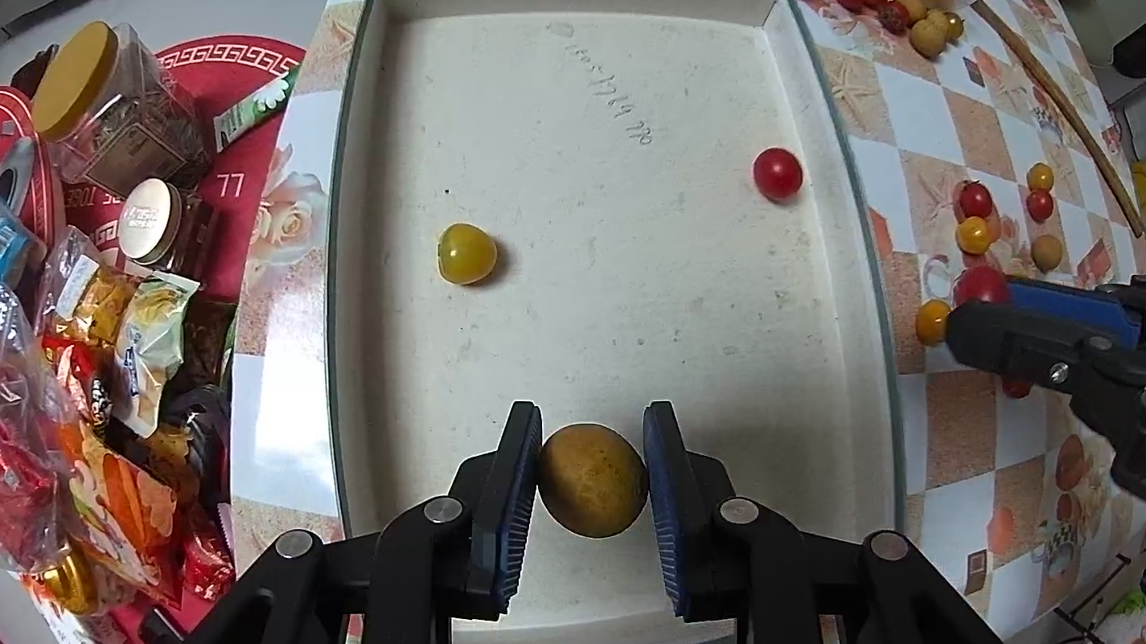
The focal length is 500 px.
Distance from the white tray @ (757,6) to the brown-green round fruit @ (593,490)?
(A) 132 millimetres
(B) 248 millimetres
B

Q: distance between the yellow tomato @ (468,252) and the red tomato @ (778,172)?
(A) 207 millimetres
(B) 82 millimetres
(C) 52 millimetres
(D) 130 millimetres
D

What width must the gripper clear to close on the yellow tomato @ (468,252)?
(A) 39 millimetres
(B) 23 millimetres
B

Camera distance of the bench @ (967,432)?
(A) 434 millimetres
(B) 207 millimetres
(C) 907 millimetres
B

